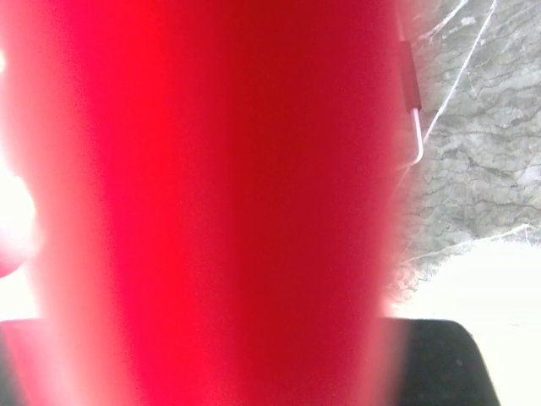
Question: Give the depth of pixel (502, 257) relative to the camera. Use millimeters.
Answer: The distance between the lens and pixel (502, 257) is 203 mm.

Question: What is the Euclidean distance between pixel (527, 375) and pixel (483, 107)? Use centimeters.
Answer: A straight line from pixel (527, 375) to pixel (483, 107) would be 16 cm long.

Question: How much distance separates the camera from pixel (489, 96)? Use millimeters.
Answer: The depth of pixel (489, 96) is 201 mm.

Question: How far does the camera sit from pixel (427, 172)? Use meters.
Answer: Measured from the camera, pixel (427, 172) is 0.24 m away.

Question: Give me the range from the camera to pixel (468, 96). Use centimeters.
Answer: Measured from the camera, pixel (468, 96) is 21 cm away.

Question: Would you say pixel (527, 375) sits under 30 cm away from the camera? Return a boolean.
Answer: True

